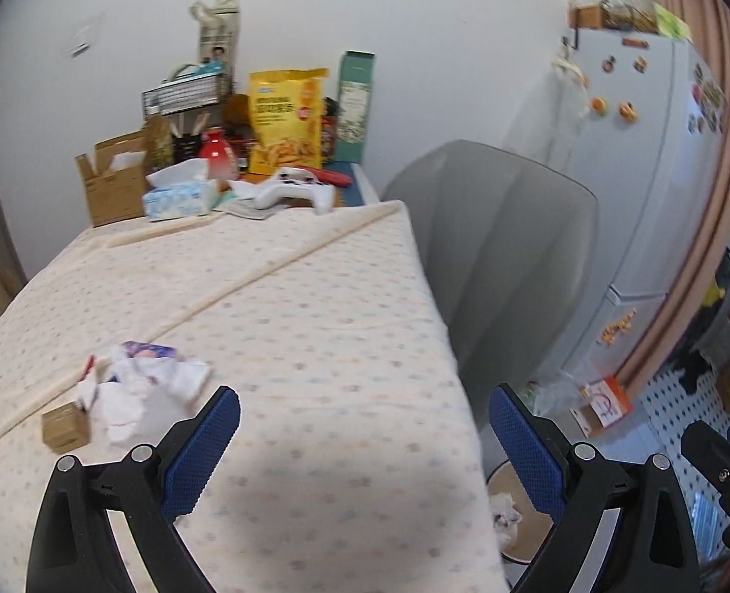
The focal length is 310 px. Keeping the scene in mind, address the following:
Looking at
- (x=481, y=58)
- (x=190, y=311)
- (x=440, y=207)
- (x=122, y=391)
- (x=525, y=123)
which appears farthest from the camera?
(x=525, y=123)

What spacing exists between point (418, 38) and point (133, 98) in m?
0.96

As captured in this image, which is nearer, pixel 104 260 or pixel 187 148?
pixel 104 260

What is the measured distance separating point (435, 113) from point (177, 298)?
947mm

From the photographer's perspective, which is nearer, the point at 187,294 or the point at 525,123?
the point at 187,294

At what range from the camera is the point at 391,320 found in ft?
1.12

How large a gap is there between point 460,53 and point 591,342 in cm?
106.0

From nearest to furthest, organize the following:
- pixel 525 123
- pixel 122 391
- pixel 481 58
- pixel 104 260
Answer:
pixel 122 391
pixel 104 260
pixel 481 58
pixel 525 123

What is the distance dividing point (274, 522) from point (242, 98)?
1.01 metres

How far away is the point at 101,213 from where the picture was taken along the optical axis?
47.5cm

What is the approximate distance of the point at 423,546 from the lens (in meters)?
0.16

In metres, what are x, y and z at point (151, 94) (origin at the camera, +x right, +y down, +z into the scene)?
(-0.615, -0.589, 0.603)

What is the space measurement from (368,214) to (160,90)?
749 millimetres

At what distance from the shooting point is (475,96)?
860 mm

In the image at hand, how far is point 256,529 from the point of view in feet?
0.52

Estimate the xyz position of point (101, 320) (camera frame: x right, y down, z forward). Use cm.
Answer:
(-32.8, 2.8, 28.7)

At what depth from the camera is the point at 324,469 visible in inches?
7.97

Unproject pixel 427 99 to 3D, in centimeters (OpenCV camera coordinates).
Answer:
(20.5, -64.2, 85.9)

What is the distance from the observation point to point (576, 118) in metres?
0.74

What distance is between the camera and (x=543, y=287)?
45.3cm

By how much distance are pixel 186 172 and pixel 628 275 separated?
1160 mm

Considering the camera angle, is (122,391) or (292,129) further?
(292,129)

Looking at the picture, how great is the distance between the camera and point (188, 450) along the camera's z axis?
2.71 inches
